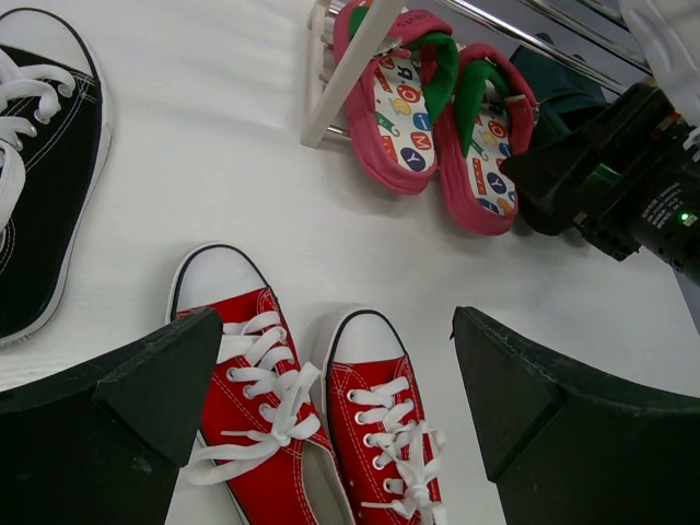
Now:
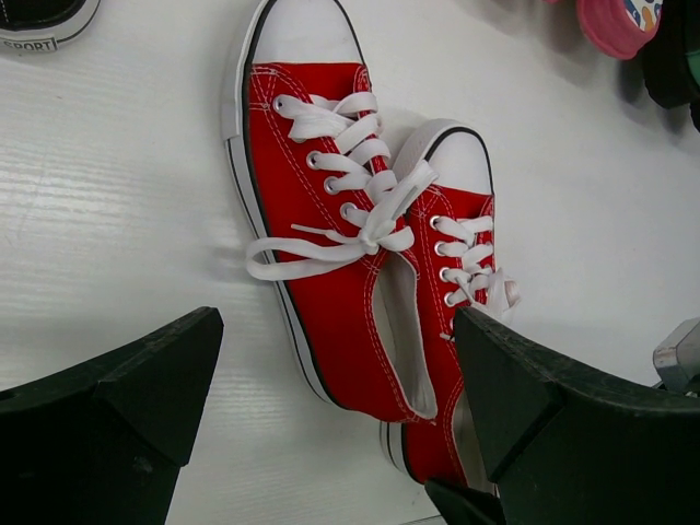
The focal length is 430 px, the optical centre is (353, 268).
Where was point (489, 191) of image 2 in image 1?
[401, 354]
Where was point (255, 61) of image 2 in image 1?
[178, 310]
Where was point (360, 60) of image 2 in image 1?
[263, 285]
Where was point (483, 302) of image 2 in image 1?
[407, 458]
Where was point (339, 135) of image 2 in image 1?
[248, 351]
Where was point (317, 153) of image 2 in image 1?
[234, 369]
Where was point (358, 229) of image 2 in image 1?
[271, 425]
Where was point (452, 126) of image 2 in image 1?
[352, 311]
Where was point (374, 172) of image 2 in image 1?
[279, 374]
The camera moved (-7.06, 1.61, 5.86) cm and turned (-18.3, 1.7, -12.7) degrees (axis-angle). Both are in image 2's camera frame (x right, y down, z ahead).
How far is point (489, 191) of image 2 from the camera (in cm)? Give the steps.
Same point in image 1: (401, 354)
Lens distortion: small
Without the rotation = (401, 354) rotated by (18.3, -1.7, 12.7) degrees = (383, 223)
Shift in x = 383 - 489 = -106 px
Pixels from centre = 383 - 353 = 30 px
Depth = (focal length * move right - pixels from centre * move ahead) / shift = (430 * (-7.06) - 30 * 5.86) / (-106) = (-3035.8 - 175.8) / (-106) = -3211.6 / (-106) = 30.3 cm
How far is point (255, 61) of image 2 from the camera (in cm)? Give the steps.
Same point in image 1: (178, 310)
Lens distortion: small
Without the rotation = (178, 310) rotated by (18.3, -1.7, 12.7) degrees = (167, 128)
Shift in x = 167 - 255 = -88 px
Pixels from centre = 167 - 353 = -186 px
Depth = (focal length * move right - pixels from centre * move ahead) / shift = (430 * (-7.06) - (-186) * 5.86) / (-88) = (-3035.8 - (-1089.96)) / (-88) = -1945.84 / (-88) = 22.1 cm
